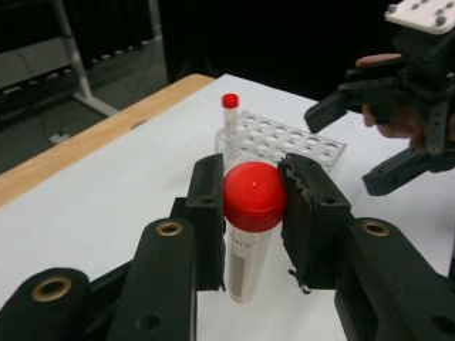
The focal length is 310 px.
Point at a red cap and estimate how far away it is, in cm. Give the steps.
Position in the image: (255, 192)
Edges: (254, 162), (254, 232)
Size in the image = 232 − 162 = 70 px
Actual size ≈ 2.1 cm
Distance = focal length × actual size ÷ size in the image = 310 × 2.1 ÷ 70 = 9.3 cm
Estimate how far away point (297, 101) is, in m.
0.62
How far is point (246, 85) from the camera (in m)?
0.68
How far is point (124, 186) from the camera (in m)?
0.44
